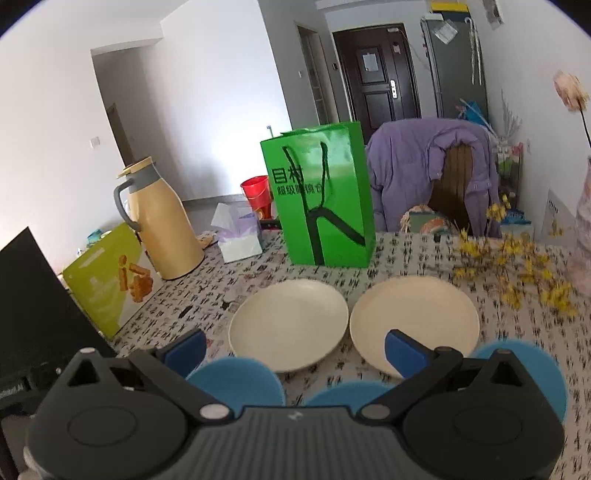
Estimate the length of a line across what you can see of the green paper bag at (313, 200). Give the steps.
Real span ≈ 19.1 cm
Edge pixels: (276, 207), (370, 191)
Span in pixels = sqrt((370 - 276)^2 + (207 - 191)^2) = 95 px
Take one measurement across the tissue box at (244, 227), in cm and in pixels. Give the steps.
Real span ≈ 11.2 cm
Edge pixels: (218, 235), (259, 223)
Span in pixels = sqrt((259 - 218)^2 + (235 - 223)^2) = 43 px
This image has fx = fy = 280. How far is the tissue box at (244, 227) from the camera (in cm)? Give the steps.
Distance from the camera = focal length * real span / span in pixels = 280 * 11.2 / 43 = 72.9 cm
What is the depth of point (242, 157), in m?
3.082
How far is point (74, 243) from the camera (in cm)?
196.8
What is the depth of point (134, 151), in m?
3.658
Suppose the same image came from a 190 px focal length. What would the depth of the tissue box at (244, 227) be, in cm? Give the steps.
Distance from the camera = focal length * real span / span in pixels = 190 * 11.2 / 43 = 49.5 cm
